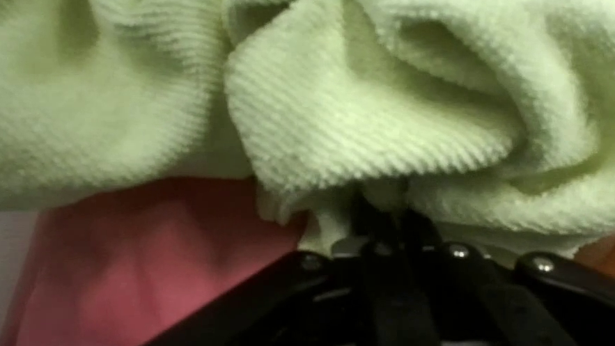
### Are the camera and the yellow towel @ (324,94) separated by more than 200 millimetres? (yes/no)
no

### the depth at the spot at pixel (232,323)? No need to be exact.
The estimated depth of the spot at pixel (232,323) from the camera is 99 millimetres.

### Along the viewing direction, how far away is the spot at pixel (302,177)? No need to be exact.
The spot at pixel (302,177) is at a depth of 114 millimetres.

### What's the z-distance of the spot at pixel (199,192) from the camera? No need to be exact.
The z-distance from the camera to the spot at pixel (199,192) is 166 millimetres.

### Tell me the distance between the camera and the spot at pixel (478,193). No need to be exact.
Along the camera's viewing axis, the spot at pixel (478,193) is 128 millimetres out.

